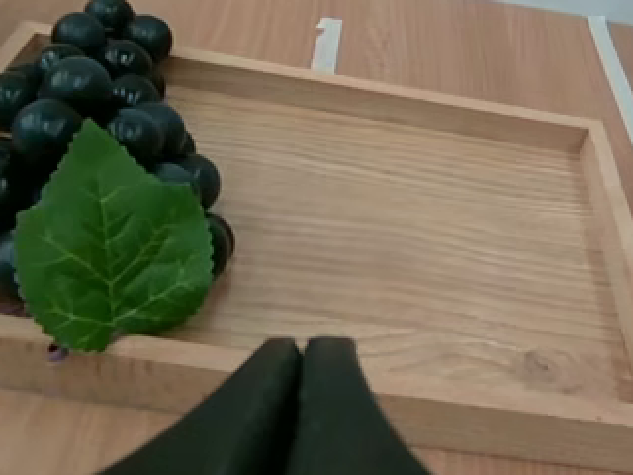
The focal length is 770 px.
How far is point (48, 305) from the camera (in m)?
0.198
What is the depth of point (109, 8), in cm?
31.7
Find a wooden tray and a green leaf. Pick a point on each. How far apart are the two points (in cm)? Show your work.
Wooden tray: pixel (444, 232), depth ≈ 30.0 cm
Green leaf: pixel (115, 254), depth ≈ 21.4 cm
Gap in the image plane ≈ 9.7 cm
Depth gap = 30.0 - 21.4 = 8.6 cm
Total distance = √(gap in the image plane² + depth gap²) = √(9.7² + 8.6²) = 13.0 cm
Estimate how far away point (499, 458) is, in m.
0.238
